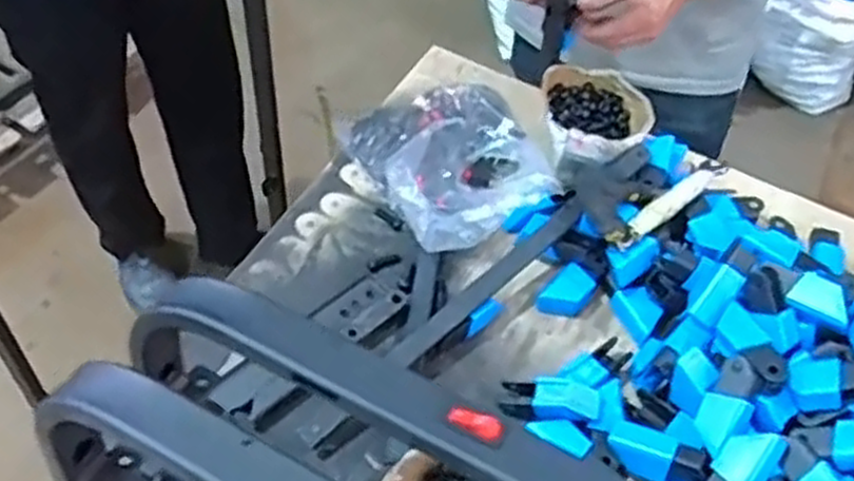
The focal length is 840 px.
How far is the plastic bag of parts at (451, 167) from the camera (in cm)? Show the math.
Endpoints: (394, 101), (482, 241)
Physical span ≈ 17.6 cm
Span in the image = √((482 − 394)² + (241 − 101)²) = 165 px
Depth = focal length × physical span ÷ span in the image = 840 × 17.6 ÷ 165 = 89.6 cm
